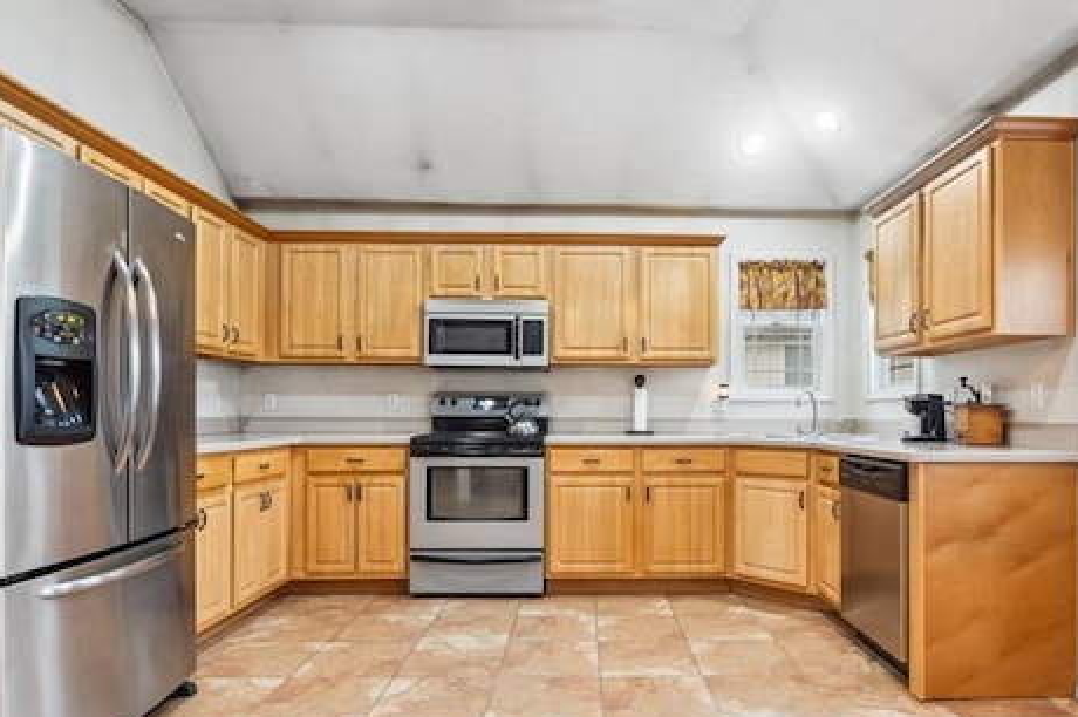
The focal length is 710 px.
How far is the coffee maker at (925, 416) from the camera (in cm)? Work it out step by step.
Endpoints: (926, 393), (926, 441)
Real size ≈ 23.7 cm
Size in pixels = 441 − 393 = 48 px
Distance = focal length × real size ÷ size in pixels = 710 × 23.7 ÷ 48 = 350.6 cm
